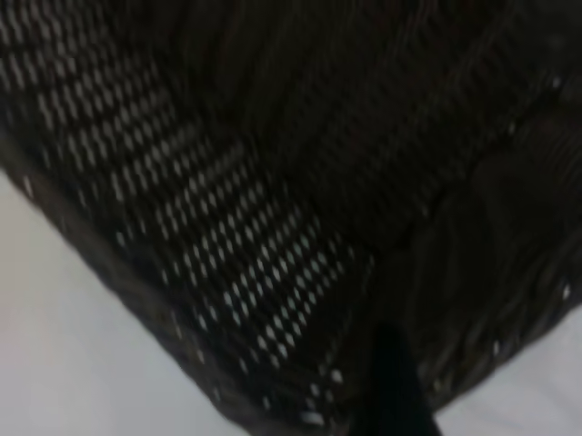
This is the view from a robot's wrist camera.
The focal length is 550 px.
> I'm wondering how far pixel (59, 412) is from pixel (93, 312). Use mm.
94 millimeters
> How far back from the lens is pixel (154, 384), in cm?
34.7 centimeters
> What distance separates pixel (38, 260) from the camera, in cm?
36.7 centimeters
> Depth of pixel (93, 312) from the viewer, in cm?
35.6 centimeters
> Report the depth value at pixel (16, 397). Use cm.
41.4 centimeters
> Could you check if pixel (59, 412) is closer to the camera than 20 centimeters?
no
